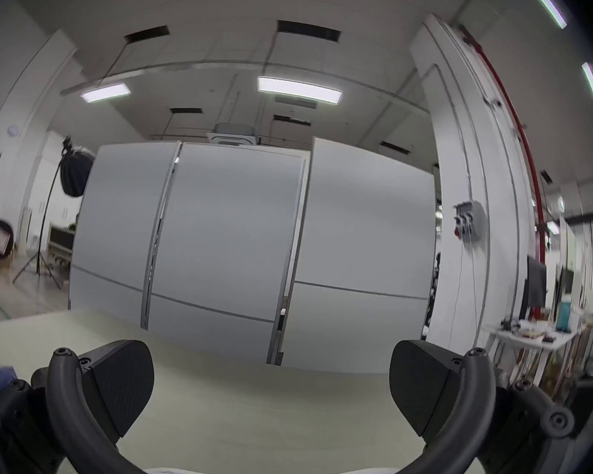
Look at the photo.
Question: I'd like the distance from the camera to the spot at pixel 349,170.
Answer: 1.58 m.

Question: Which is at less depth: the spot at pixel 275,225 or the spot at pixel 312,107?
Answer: The spot at pixel 275,225.

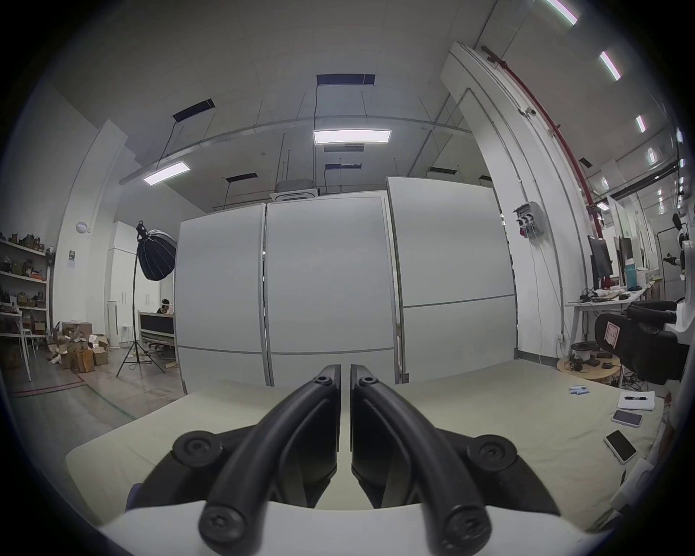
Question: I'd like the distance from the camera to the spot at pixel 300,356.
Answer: 1.45 m.

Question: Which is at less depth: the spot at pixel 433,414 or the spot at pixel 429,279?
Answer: The spot at pixel 433,414.

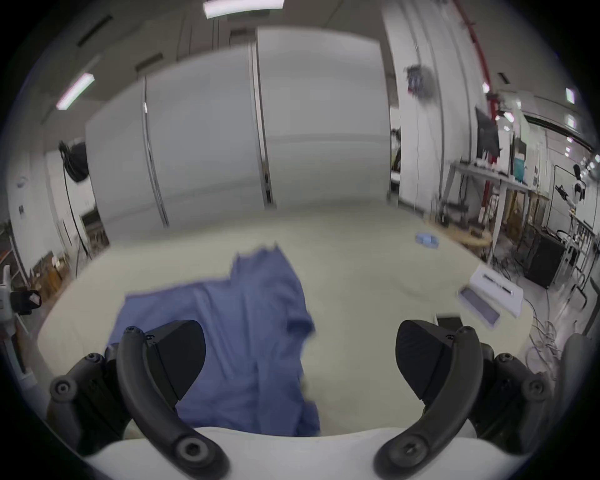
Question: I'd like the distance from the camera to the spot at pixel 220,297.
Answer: 0.43 m.

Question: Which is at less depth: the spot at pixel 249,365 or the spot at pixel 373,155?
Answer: The spot at pixel 249,365.

